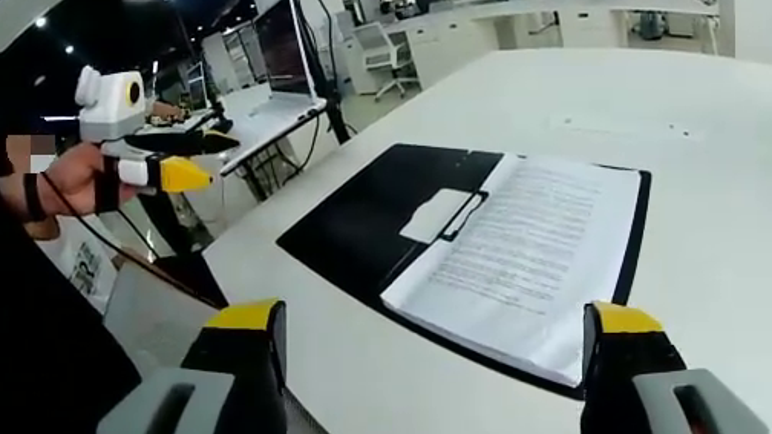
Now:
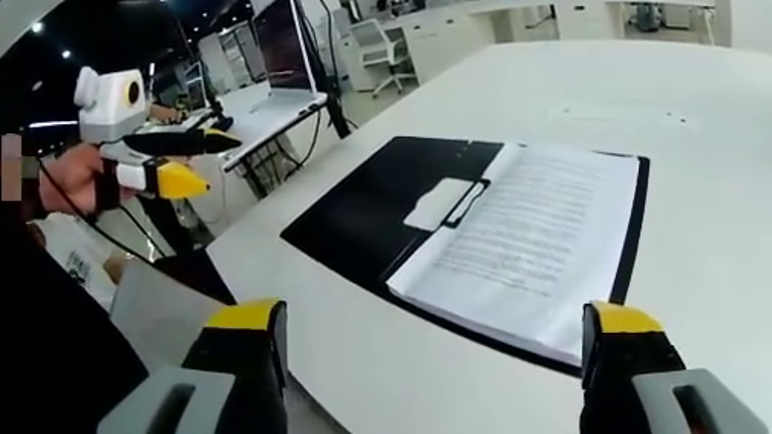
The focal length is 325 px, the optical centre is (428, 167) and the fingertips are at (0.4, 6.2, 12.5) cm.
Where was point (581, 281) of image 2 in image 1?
[578, 298]
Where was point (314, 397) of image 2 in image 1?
[305, 406]
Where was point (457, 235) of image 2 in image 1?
[453, 249]
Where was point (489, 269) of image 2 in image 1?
[484, 285]
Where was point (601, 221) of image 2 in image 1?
[599, 237]
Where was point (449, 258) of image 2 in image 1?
[445, 272]
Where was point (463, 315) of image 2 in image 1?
[457, 332]
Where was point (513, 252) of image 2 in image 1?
[509, 268]
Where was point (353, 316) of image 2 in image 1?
[347, 326]
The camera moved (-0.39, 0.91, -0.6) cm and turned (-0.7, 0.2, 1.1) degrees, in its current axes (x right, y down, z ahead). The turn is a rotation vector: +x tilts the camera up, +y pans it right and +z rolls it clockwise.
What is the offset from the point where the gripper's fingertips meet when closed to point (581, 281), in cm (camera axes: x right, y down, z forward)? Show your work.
In image 1: (578, 298)
Lens distortion: too large to triangulate
Estimated depth ≈ 25.9 cm
Right of the camera ≈ 13.9 cm
Down from the camera ≈ 10.4 cm
Offset = (right, down, depth) − fingertips = (13.9, 10.4, 25.9) − (0.4, 6.2, 12.5) = (13.5, 4.2, 13.4) cm
If I closed now, would that point be between the fingertips? no
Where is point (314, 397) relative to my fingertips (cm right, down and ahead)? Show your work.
In image 1: (305, 406)
Lens distortion: too large to triangulate
Estimated depth ≈ 23.6 cm
Right of the camera ≈ -10.8 cm
Down from the camera ≈ 21.8 cm
Offset = (right, down, depth) − fingertips = (-10.8, 21.8, 23.6) − (0.4, 6.2, 12.5) = (-11.2, 15.6, 11.1) cm
If I closed now, would that point be between the fingertips? no
